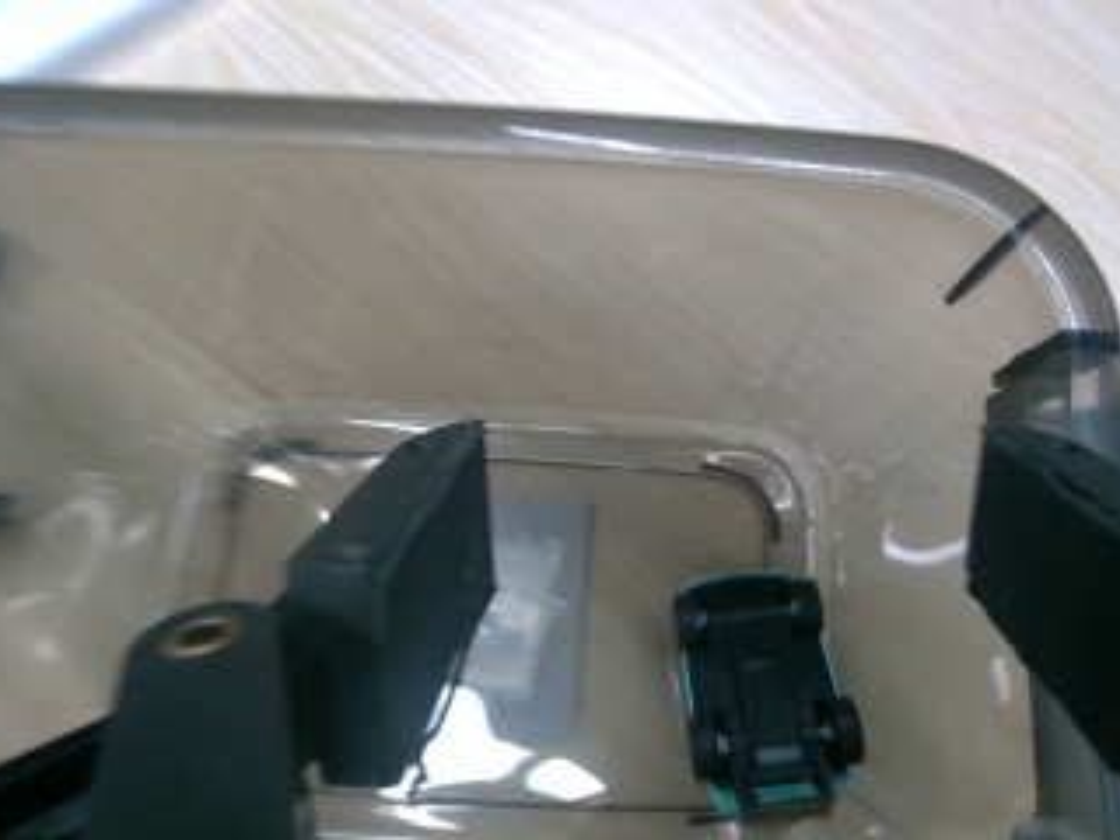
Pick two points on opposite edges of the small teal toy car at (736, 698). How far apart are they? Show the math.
True size ≈ 3.8 cm
Endpoints: (683, 706), (835, 684)
Apparent size = √((835 − 683)² + (706 − 684)²) = 154 px
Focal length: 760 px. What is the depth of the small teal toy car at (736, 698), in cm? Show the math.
Distance from the camera = focal length × true size ÷ apparent size = 760 × 3.8 ÷ 154 = 18.8 cm
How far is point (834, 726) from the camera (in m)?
0.181
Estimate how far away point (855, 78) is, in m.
0.288
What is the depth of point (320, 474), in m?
0.242
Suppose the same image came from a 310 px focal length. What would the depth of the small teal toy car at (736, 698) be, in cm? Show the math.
Distance from the camera = focal length × true size ÷ apparent size = 310 × 3.8 ÷ 154 = 7.6 cm
